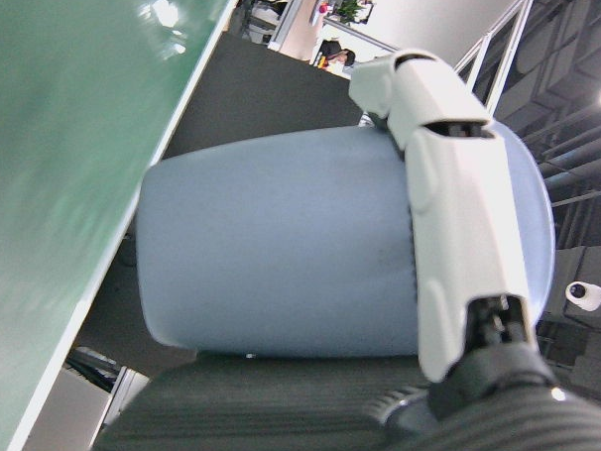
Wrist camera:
[request] From where this photo was taken, how far away is pixel 518,394? Answer in centimetres. Answer in a sentence.
[reply] I'd say 6.6 cm.
[request] I'd like the distance from the camera to pixel 375,104. Answer in centimetres. Answer in a sentence.
[reply] Pixel 375,104 sits about 11.6 cm away.
[request] How far is pixel 375,104 away from pixel 275,315? Answer in centimetres. Tell me briefly.
[reply] 5.8 cm
[request] From this vantage point, how far off is pixel 385,228? Answer in centimetres. Tell me briefly.
[reply] Estimated at 10.5 cm.
